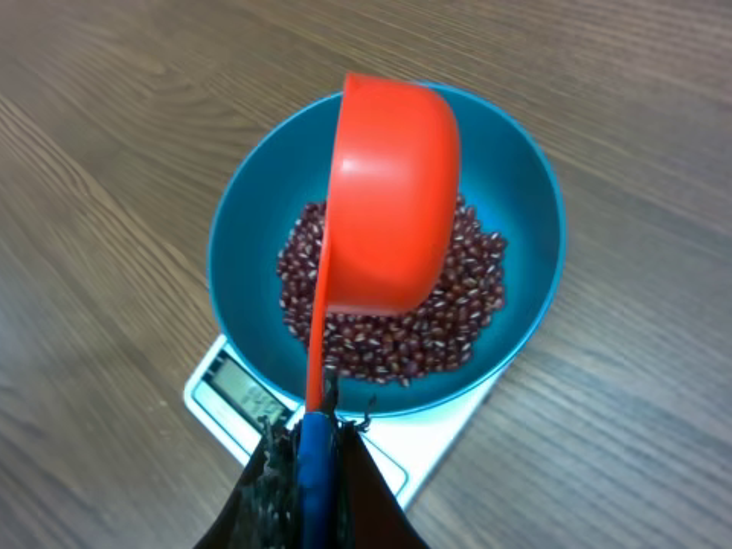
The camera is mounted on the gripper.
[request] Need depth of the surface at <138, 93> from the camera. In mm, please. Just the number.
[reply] 448
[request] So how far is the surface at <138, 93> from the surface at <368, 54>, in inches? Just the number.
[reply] 8.7
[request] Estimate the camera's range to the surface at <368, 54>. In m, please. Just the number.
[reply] 0.404
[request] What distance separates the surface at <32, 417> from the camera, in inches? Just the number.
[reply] 13.9
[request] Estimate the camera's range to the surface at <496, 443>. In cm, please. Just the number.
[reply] 28.4
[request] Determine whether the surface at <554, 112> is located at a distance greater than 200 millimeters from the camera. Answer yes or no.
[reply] yes
